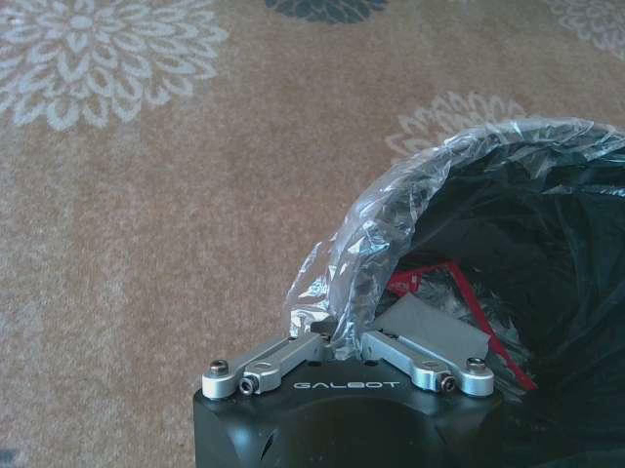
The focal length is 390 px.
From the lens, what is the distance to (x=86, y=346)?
418mm

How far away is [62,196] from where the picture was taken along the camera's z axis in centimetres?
48.6

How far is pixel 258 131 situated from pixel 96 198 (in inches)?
9.78

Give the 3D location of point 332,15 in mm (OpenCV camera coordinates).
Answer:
(37, -449, 760)

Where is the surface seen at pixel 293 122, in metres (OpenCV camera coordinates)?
(-0.033, -0.189, 0.618)

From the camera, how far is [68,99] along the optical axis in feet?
1.807

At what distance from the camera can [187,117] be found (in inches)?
22.81

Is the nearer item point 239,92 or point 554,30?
point 239,92

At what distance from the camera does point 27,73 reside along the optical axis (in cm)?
55.6

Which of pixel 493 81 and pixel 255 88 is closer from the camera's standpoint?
pixel 255 88

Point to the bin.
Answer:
(546, 292)

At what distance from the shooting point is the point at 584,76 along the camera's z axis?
84.7 centimetres

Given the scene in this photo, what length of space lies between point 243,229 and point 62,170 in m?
0.249

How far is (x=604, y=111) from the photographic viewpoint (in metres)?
0.804

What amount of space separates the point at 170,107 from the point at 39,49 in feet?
0.715

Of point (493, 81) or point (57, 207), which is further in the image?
point (493, 81)

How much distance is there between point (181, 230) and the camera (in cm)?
49.9

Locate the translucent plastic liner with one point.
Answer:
[390, 210]

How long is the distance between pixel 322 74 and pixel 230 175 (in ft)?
0.905
